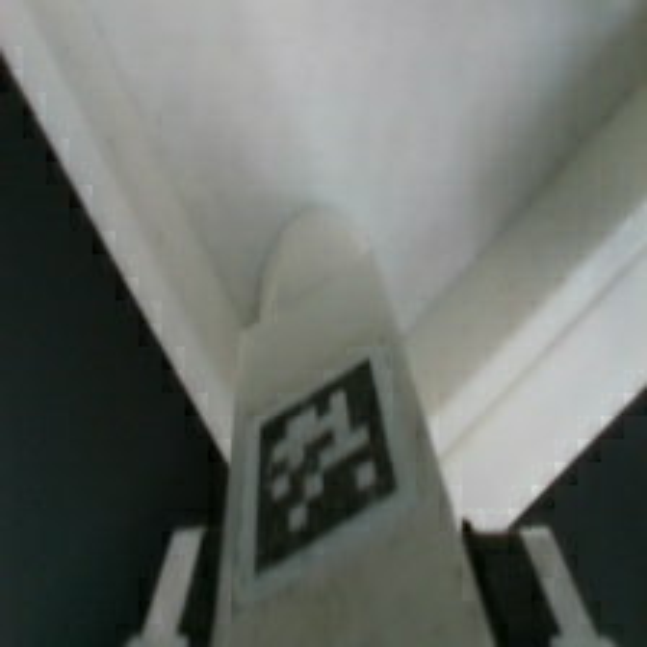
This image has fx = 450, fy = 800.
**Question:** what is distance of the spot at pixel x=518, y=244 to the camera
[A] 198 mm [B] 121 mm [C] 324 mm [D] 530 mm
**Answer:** [B]

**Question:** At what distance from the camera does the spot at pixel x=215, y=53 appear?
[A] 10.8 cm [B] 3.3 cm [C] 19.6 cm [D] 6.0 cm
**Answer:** [A]

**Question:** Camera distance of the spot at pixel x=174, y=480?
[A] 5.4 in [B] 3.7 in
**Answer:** [A]

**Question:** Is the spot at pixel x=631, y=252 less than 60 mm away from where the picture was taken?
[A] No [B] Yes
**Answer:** [A]

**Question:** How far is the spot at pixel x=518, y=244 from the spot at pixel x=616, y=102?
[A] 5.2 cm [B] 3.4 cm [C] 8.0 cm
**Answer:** [B]

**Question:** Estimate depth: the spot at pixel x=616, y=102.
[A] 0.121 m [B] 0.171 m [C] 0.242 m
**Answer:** [A]

